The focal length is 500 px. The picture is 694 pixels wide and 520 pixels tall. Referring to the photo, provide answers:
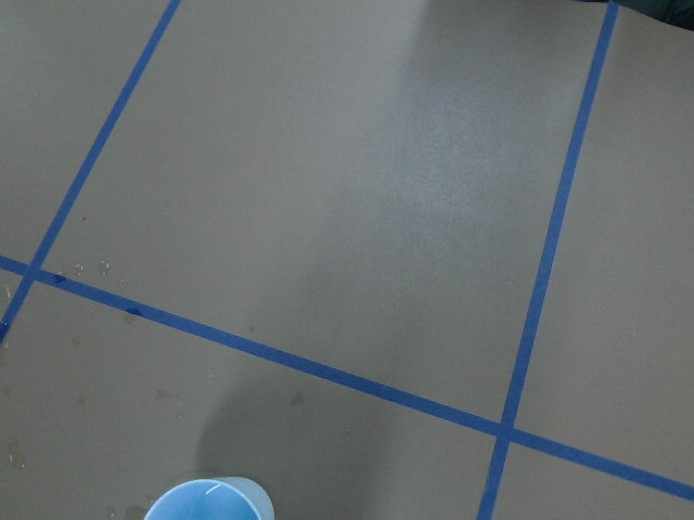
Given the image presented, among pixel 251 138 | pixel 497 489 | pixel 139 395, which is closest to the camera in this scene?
pixel 497 489

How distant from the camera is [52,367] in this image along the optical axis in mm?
396

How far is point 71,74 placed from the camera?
0.463 m

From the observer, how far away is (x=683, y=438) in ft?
1.214

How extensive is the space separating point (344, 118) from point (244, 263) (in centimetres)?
15.6

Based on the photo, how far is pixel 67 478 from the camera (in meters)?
0.375

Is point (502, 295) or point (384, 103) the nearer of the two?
point (502, 295)

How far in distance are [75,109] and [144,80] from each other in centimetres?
6.8

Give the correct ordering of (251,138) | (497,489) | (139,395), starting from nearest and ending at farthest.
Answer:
(497,489)
(139,395)
(251,138)

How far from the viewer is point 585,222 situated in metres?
0.413

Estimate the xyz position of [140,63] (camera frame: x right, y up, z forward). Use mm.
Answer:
(-192, 181, 464)

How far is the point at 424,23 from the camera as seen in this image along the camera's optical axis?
46.6cm

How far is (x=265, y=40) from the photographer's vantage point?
0.466 metres

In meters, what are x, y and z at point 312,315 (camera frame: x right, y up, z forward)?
(-0.028, -0.046, 0.401)

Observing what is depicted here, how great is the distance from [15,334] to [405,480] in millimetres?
329

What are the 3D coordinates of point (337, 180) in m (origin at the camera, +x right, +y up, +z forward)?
(-0.008, 0.067, 0.429)

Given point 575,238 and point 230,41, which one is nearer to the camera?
point 575,238

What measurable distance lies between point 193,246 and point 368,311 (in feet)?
0.509

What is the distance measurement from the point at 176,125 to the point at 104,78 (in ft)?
0.285

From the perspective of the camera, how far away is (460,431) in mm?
376

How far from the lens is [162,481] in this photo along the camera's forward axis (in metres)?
0.373

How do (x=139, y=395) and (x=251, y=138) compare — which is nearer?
(x=139, y=395)

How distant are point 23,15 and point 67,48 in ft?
0.208
